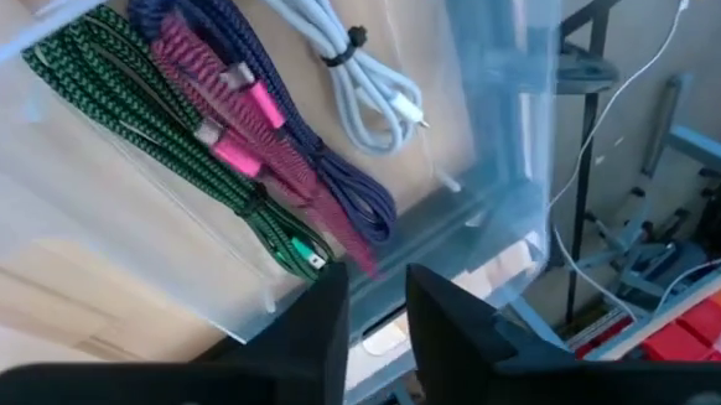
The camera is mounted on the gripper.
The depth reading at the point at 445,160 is 24.1 cm.
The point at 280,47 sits 15.7 cm from the camera.
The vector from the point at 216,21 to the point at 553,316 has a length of 331.2 cm.
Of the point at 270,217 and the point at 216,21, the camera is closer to the point at 216,21.
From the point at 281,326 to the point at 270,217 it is 12.8 cm.
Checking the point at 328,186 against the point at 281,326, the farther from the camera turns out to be the point at 328,186.
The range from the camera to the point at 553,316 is 296.3 cm.
